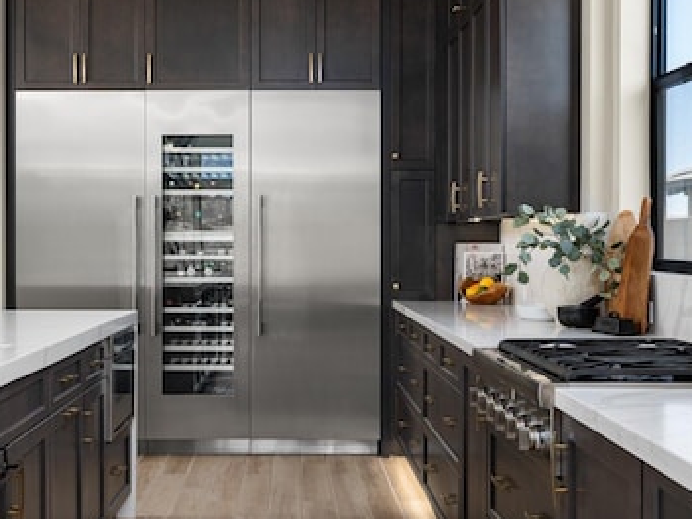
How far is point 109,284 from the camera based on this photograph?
5.26 metres

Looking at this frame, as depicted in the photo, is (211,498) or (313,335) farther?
(313,335)

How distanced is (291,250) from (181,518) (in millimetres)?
1761

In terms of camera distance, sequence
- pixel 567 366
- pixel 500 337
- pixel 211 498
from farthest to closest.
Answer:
pixel 211 498
pixel 500 337
pixel 567 366

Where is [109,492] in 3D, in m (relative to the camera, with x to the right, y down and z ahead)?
(-0.91, 0.90, 3.55)

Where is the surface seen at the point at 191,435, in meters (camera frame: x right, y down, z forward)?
(-0.88, 1.00, 5.29)

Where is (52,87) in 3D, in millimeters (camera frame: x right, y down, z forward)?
(-1677, -982, 5222)

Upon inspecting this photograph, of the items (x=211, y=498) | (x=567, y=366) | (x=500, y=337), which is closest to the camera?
(x=567, y=366)

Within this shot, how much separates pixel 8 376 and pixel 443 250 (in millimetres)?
3481

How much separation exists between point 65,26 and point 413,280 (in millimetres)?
2464

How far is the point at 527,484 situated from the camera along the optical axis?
7.73 ft

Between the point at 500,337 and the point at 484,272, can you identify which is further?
the point at 484,272

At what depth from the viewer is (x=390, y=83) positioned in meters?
5.36

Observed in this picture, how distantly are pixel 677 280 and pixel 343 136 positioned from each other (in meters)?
2.62

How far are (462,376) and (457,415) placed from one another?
0.63ft

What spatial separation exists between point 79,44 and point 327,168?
5.19 feet

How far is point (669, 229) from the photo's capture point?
135 inches

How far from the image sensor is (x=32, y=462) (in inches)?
98.5

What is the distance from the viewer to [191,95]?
17.3 ft

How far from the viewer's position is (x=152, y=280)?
5258 mm

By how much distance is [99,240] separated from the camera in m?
5.26

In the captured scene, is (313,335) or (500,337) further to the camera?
(313,335)

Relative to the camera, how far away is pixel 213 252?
17.5 ft
